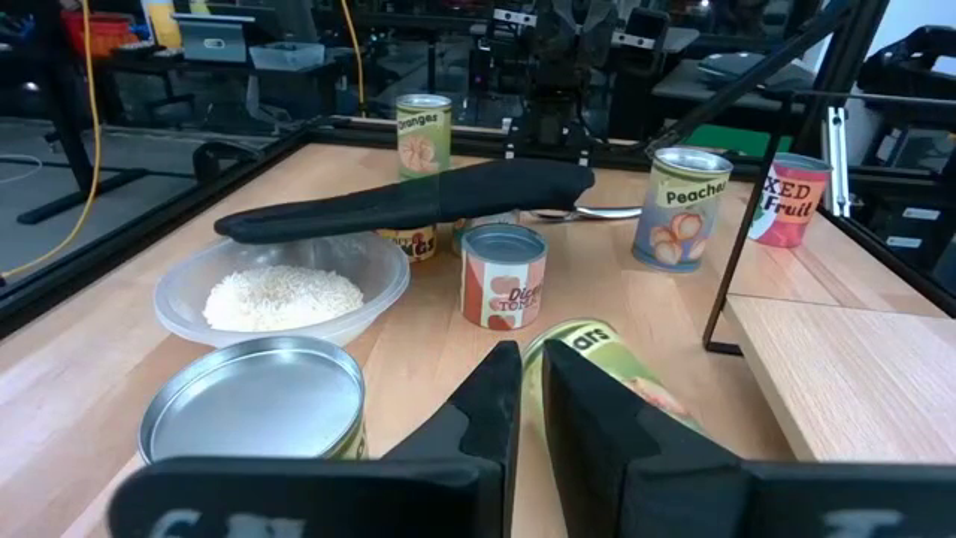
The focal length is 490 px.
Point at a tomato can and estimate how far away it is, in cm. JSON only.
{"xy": [502, 247], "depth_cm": 34.8}
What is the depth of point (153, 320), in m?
0.347
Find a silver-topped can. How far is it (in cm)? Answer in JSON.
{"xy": [689, 171], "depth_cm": 40.4}
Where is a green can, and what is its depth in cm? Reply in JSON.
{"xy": [423, 111], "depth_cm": 48.1}
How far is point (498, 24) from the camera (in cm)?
51.6
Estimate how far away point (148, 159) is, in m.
3.093
